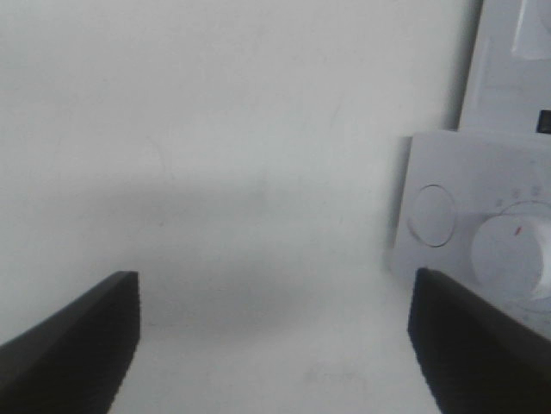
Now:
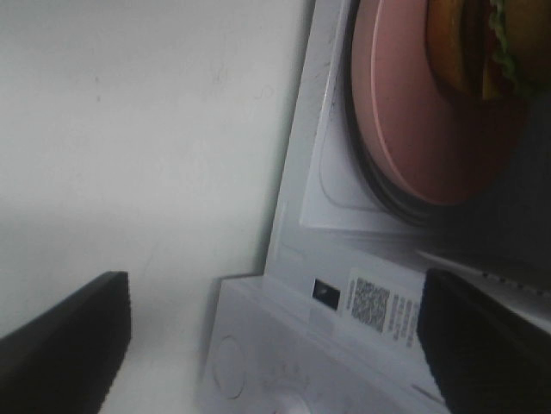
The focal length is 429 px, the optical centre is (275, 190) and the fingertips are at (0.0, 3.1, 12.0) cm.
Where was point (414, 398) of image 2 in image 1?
out of view
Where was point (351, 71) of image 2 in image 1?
out of view
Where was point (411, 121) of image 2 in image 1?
out of view
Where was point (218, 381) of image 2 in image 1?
[416, 234]
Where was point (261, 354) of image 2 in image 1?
[478, 190]
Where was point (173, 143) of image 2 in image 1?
out of view
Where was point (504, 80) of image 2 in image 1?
out of view
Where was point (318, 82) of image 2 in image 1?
out of view
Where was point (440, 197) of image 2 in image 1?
out of view
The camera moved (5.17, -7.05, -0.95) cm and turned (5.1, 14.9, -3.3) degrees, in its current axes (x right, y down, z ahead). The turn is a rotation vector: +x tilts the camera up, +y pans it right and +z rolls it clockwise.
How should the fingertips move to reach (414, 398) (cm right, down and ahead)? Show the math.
Match in image 1: out of view, so can't triangulate
Depth by eye ≈ 17.4 cm
Right of the camera = (x − centre x) × depth ÷ focal length = (414 − 275) × 17.4 ÷ 429 = 5.6 cm
Down from the camera = (y − centre y) × depth ÷ focal length = (398 − 190) × 17.4 ÷ 429 = 8.4 cm
From the fingertips = (right, down, depth) − fingertips = (5.6, 8.4, 17.4) − (0.0, 3.1, 12.0) = (5.6, 5.3, 5.4) cm
Between the fingers? no
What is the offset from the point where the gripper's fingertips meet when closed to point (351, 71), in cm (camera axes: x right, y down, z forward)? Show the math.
Match in image 1: out of view, so can't triangulate
Depth by eye ≈ 26.7 cm
Right of the camera = (x − centre x) × depth ÷ focal length = (351 − 275) × 26.7 ÷ 429 = 4.7 cm
Down from the camera = (y − centre y) × depth ÷ focal length = (71 − 190) × 26.7 ÷ 429 = -7.4 cm
From the fingertips = (right, down, depth) − fingertips = (4.7, -7.4, 26.7) − (0.0, 3.1, 12.0) = (4.7, -10.5, 14.7) cm
Between the fingers? no
